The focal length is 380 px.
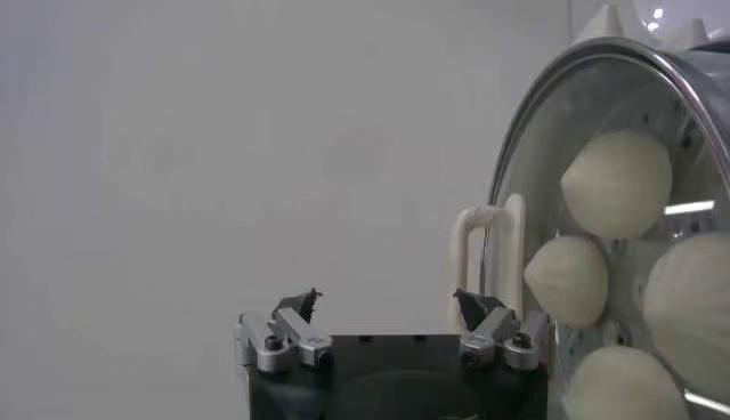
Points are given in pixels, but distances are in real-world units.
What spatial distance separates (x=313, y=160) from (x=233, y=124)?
0.151m

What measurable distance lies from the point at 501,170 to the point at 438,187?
0.288 metres

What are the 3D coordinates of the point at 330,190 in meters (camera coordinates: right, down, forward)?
(-0.062, -0.037, 0.640)

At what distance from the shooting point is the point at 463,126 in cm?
66.7

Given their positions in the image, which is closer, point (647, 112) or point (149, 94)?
point (647, 112)

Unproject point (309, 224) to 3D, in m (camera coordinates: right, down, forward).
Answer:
(-0.096, 0.021, 0.630)

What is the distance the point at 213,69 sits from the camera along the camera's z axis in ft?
2.150

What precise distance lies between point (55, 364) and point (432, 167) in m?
0.693

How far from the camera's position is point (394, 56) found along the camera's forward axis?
67.6 centimetres

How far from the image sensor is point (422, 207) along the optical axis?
64.1 centimetres

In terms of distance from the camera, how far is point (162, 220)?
62.7 centimetres

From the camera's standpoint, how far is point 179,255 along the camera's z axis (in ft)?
2.033

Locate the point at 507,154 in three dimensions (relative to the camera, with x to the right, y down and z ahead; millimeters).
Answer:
(131, -53, 349)

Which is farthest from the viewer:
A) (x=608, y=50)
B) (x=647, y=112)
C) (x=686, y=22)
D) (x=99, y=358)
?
(x=99, y=358)

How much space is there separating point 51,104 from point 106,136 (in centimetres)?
11.2

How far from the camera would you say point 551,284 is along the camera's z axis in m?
0.311

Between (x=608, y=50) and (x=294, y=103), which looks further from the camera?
(x=294, y=103)

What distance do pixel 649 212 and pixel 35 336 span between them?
827mm

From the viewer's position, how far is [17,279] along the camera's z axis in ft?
1.992

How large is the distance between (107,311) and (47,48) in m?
0.462

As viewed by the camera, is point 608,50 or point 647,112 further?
point 647,112

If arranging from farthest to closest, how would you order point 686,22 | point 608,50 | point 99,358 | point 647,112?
point 99,358 > point 686,22 > point 647,112 > point 608,50

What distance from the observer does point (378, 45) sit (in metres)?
0.682
